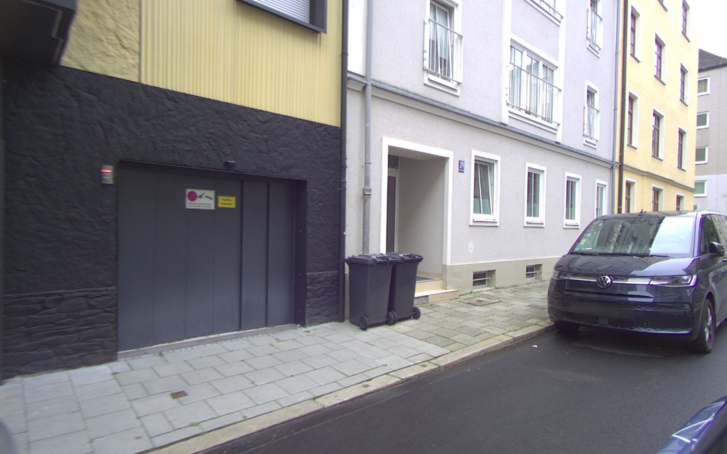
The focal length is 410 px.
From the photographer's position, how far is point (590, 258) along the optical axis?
6.04m

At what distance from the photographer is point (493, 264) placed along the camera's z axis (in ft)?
31.5

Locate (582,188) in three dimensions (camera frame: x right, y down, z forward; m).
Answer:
(6.78, -1.15, 12.94)

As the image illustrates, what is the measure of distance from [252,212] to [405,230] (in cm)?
439

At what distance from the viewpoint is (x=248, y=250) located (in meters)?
5.97

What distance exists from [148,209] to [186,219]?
0.47m

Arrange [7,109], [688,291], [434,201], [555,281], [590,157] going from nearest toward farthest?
[7,109] < [688,291] < [555,281] < [434,201] < [590,157]

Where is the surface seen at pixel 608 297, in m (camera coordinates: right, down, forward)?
(3.26, 0.91, 5.57)

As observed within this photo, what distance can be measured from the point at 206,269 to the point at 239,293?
0.59m

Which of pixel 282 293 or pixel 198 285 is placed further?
pixel 282 293

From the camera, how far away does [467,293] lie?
29.0 ft

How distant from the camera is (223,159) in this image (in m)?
5.30

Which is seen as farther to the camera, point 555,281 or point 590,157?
point 590,157

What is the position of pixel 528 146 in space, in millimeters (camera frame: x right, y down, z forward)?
(4231, -1985, 10707)

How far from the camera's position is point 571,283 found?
5.97 metres

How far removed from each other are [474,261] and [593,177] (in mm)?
7086

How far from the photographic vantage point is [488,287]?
9543 millimetres

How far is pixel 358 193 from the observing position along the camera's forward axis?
689 centimetres

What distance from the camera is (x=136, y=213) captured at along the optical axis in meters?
4.90

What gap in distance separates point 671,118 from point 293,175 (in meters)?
21.0

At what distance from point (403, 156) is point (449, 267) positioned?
2.67m

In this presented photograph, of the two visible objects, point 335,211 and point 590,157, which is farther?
point 590,157

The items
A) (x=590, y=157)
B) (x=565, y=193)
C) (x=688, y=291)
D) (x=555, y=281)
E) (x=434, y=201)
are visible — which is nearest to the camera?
(x=688, y=291)
